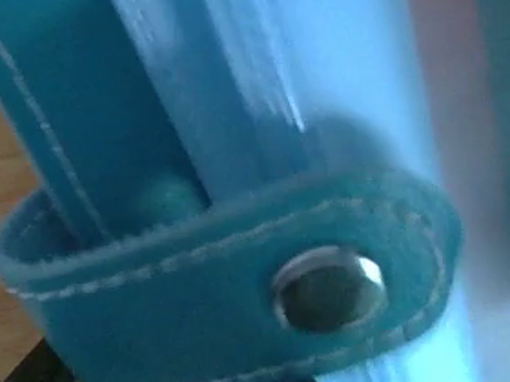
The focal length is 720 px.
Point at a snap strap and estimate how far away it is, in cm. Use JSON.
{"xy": [301, 279], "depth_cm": 6.1}
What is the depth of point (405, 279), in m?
0.061
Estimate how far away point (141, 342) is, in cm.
6.7
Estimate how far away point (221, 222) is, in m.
0.059
